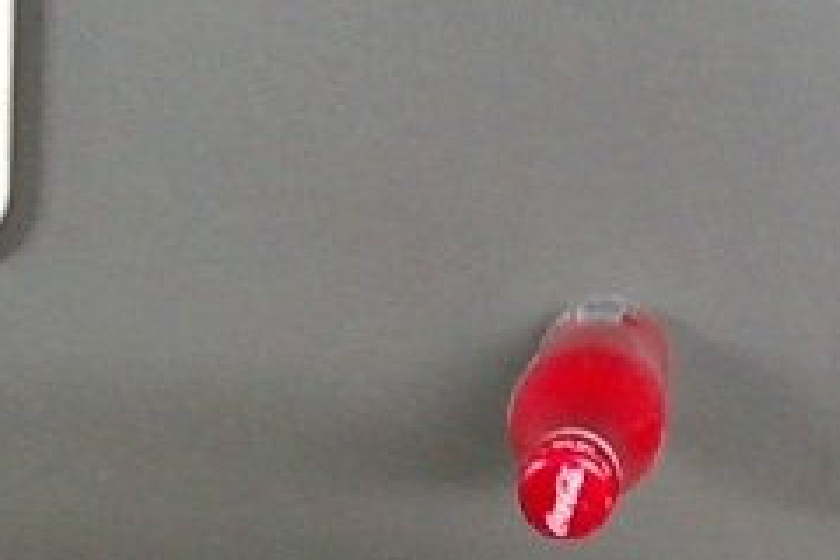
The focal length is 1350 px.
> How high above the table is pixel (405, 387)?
0.0 inches
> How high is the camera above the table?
21.3 inches
